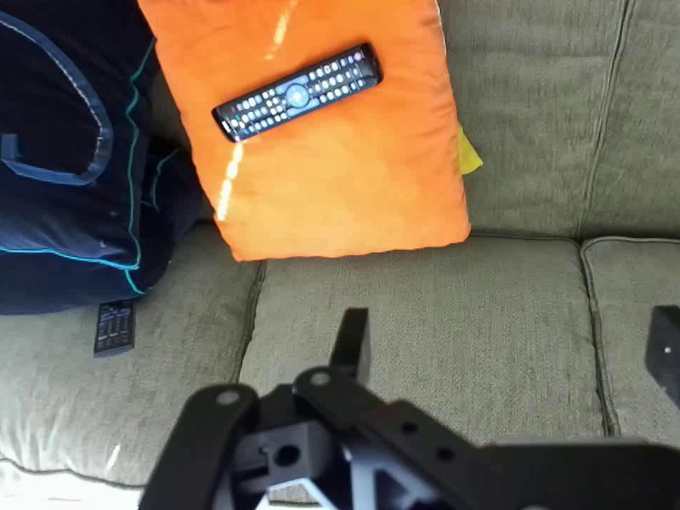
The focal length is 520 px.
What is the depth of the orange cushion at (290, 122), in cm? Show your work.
Actual size ≈ 36.0 cm
Opposite edges: (188, 133), (455, 106)
Apparent size = √((455 − 188)² + (133 − 106)²) = 268 px
Distance from the camera = focal length × actual size ÷ apparent size = 520 × 36.0 ÷ 268 = 69.9 cm
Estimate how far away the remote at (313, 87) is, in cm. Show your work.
Actual size ≈ 21.0 cm
Opposite edges: (219, 127), (377, 61)
Apparent size = √((377 − 219)² + (127 − 61)²) = 171 px
Distance from the camera = focal length × actual size ÷ apparent size = 520 × 21.0 ÷ 171 = 63.9 cm
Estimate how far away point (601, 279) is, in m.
0.883
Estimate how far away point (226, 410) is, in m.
0.104
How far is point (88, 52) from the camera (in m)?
0.687
